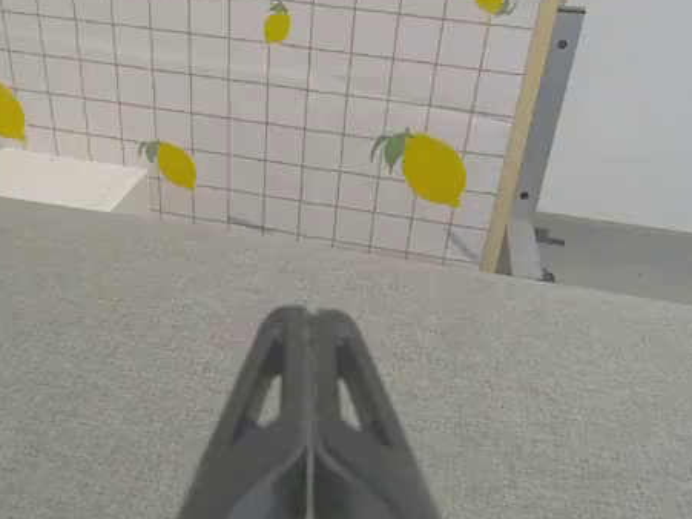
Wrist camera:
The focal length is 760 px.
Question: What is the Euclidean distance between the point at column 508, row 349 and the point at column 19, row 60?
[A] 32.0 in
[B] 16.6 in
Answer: [A]

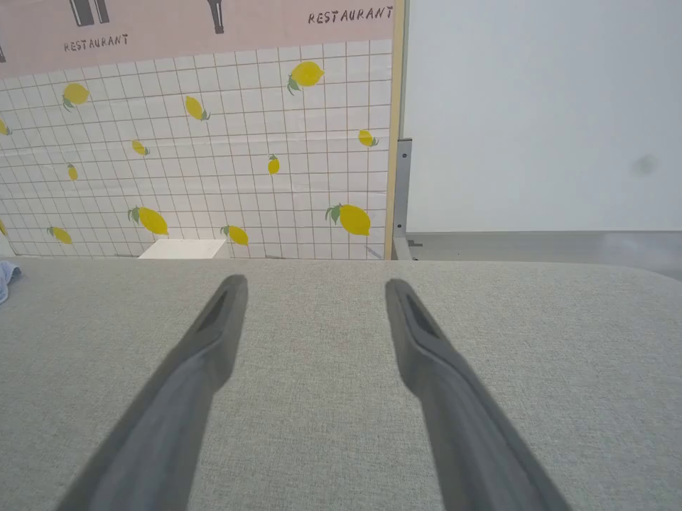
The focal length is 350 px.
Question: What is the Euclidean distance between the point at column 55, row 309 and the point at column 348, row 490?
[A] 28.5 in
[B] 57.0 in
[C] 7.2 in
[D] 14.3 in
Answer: [D]

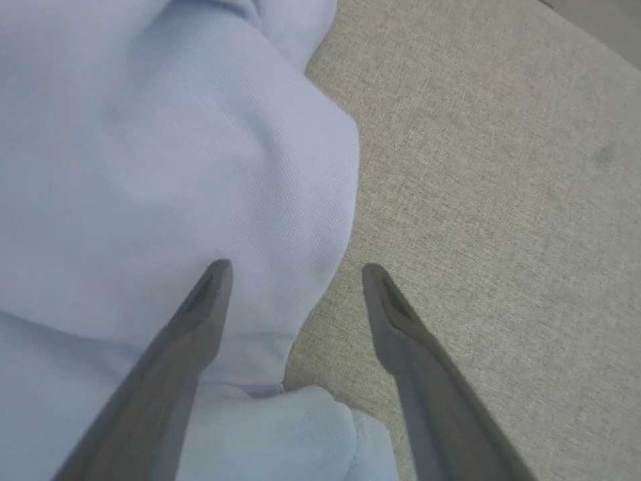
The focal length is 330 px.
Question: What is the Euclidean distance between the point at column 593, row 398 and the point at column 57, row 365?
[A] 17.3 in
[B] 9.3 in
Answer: [B]

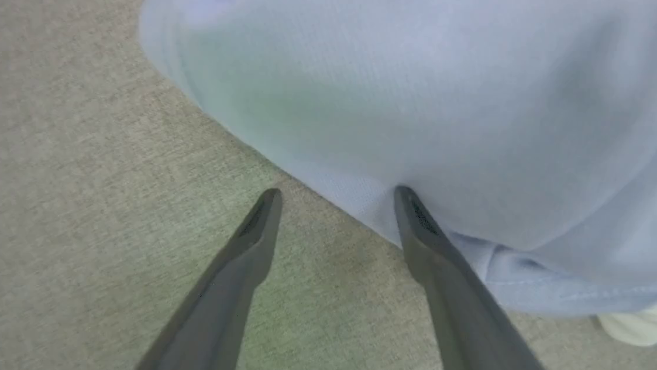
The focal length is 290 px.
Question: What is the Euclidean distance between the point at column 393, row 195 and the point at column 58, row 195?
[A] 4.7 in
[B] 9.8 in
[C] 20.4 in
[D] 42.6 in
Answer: [A]

